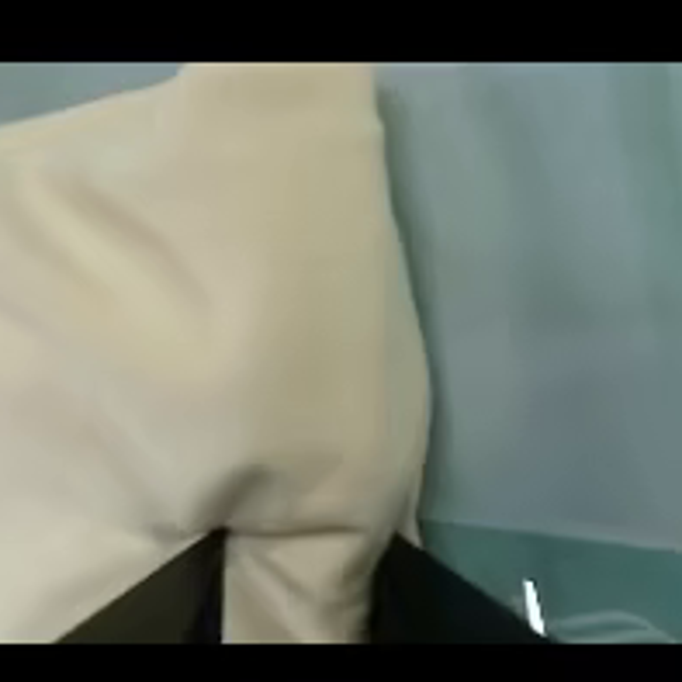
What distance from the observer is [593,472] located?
0.137m

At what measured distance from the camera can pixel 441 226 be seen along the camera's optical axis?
0.137m

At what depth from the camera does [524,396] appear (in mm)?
140

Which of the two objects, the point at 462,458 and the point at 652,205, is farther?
the point at 462,458

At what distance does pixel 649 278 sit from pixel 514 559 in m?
0.063

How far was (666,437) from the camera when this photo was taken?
0.126 meters

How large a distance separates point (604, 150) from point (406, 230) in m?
0.035

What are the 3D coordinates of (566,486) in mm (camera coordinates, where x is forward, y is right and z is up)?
(142, 40, -26)

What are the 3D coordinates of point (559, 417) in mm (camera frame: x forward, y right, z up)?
(137, 37, -13)

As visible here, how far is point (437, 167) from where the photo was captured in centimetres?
13.3

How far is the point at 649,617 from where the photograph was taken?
5.52 inches

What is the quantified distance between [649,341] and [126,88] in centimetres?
11.6

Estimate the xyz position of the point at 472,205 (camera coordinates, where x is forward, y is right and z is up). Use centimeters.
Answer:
(13.1, 2.1, 2.2)

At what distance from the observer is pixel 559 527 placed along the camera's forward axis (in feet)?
0.478

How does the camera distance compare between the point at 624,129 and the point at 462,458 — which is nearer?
the point at 624,129

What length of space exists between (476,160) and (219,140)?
46mm

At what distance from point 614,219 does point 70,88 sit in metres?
0.125

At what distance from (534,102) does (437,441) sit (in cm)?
6.5

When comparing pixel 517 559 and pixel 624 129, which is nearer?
pixel 624 129

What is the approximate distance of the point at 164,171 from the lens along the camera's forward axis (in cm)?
14.7

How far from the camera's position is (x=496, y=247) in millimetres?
131
